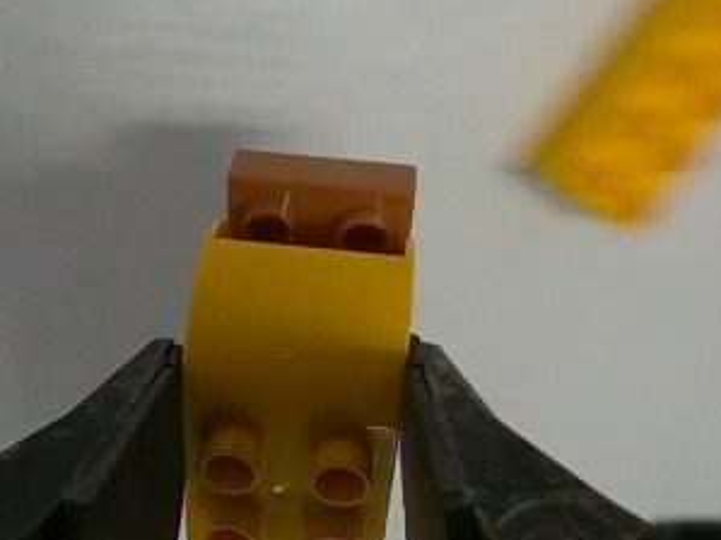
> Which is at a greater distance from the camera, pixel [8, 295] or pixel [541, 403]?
Pixel [541, 403], I'd say.
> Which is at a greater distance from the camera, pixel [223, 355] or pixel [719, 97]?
Pixel [719, 97], I'd say.
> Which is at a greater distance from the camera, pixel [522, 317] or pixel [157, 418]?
Pixel [522, 317], I'd say.
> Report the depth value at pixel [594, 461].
I'd say 31.3 cm.
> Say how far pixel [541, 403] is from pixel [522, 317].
3.5 cm
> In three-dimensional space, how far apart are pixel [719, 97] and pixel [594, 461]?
Around 13.3 cm, point to point.
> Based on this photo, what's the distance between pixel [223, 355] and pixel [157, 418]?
approx 2.5 cm
